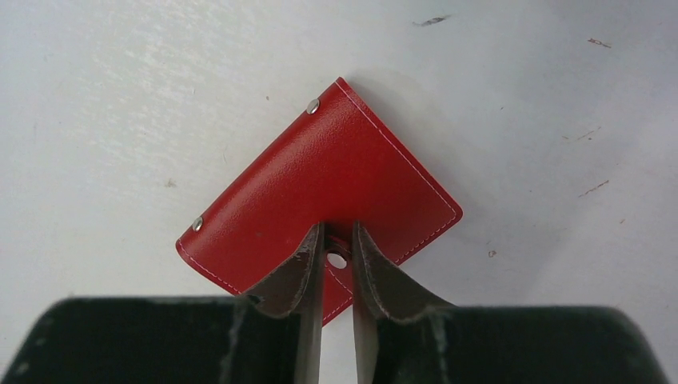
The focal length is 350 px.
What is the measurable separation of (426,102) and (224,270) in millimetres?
116

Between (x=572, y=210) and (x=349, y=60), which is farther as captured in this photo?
(x=572, y=210)

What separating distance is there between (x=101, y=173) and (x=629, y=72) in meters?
0.237

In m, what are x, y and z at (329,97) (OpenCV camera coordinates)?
(-0.005, -0.036, 0.131)

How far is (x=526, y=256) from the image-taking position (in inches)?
7.09

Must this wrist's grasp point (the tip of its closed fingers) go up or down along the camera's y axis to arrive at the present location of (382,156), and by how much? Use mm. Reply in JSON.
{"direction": "up", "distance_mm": 31}

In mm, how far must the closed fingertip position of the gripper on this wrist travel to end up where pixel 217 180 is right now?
60

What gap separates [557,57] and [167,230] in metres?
0.192

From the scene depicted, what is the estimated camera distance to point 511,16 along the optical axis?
0.451 ft

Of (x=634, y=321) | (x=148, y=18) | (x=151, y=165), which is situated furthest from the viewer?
(x=634, y=321)

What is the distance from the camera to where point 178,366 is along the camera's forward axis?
0.098 ft

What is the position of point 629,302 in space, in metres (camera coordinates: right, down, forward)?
(0.165, 0.063, 0.195)

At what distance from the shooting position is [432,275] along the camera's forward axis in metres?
0.182

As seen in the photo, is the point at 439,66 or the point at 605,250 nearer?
the point at 439,66

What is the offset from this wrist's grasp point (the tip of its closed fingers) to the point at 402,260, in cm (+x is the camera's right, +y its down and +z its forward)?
(2.9, 1.4, 0.6)

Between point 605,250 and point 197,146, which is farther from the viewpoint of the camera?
point 605,250

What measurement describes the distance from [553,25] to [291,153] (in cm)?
11.9

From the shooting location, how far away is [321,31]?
5.38 inches

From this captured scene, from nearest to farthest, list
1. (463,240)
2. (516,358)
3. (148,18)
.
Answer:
(516,358) → (148,18) → (463,240)

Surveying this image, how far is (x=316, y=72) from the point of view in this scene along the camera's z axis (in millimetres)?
142

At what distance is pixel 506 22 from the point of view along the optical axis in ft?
0.453

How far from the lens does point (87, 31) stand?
0.133 meters

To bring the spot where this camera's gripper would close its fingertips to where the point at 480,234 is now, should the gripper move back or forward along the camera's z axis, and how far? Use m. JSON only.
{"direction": "forward", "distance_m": 0.024}

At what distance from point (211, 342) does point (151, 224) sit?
15.6 centimetres

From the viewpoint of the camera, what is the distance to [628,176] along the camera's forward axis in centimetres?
16.6

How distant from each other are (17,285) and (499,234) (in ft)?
0.808

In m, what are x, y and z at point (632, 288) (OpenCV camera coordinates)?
(0.163, 0.054, 0.191)
